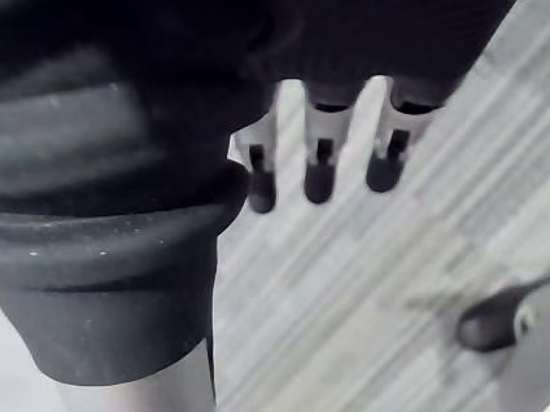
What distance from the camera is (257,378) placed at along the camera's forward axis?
648mm

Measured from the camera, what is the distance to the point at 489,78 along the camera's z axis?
1.949 ft

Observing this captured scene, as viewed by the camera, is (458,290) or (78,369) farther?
(458,290)

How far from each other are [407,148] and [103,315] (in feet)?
0.40

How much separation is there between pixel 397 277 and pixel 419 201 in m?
0.12

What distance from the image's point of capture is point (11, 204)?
0.06 meters

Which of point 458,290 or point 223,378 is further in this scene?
point 223,378

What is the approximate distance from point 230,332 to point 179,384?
65.1cm

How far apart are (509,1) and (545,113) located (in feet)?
1.94

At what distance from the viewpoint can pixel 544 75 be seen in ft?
1.85

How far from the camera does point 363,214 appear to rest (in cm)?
63.1

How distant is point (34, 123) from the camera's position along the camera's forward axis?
49mm

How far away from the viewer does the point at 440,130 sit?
60.7 cm

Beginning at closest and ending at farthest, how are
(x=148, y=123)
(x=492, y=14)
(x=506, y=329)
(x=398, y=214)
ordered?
(x=148, y=123) → (x=492, y=14) → (x=506, y=329) → (x=398, y=214)

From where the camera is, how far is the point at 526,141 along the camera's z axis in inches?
21.76

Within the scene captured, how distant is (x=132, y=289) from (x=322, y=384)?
0.61 m

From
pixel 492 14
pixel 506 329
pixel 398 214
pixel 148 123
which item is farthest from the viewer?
pixel 398 214

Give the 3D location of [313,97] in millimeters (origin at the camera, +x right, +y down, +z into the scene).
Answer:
(12, -32, 121)

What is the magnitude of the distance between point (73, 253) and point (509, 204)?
0.60 metres

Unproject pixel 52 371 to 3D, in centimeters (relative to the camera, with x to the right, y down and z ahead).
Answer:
(-3.9, 2.9, 6.8)

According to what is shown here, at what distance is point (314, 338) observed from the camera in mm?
620

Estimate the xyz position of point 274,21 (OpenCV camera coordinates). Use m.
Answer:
(0.000, -0.027, 0.061)

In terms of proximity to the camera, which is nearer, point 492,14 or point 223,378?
point 492,14
